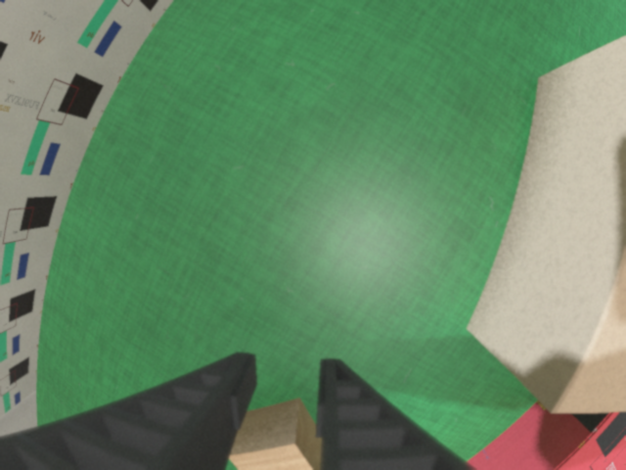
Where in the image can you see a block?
(278, 439)

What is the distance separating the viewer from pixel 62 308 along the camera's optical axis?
97mm

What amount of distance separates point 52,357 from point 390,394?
0.15 metres

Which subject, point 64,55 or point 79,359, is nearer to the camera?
point 79,359

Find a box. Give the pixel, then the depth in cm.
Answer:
(566, 245), 5.7 cm

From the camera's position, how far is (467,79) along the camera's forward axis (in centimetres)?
8.2

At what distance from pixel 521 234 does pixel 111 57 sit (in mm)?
425

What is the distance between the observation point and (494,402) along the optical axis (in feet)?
0.32

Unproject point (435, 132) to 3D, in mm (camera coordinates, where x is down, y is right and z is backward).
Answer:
(-31, 38, -85)

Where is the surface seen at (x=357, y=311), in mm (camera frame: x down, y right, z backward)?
(24, 14, -93)

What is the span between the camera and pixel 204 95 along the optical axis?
86mm

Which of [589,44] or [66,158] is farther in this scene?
[66,158]

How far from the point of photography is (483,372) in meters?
0.10

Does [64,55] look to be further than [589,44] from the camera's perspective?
Yes

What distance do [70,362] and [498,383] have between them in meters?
0.18

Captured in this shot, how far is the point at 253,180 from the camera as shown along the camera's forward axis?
89mm

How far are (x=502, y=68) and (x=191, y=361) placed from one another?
151mm

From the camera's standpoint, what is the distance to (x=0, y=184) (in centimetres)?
20.5

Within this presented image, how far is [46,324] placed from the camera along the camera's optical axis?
9.9 cm
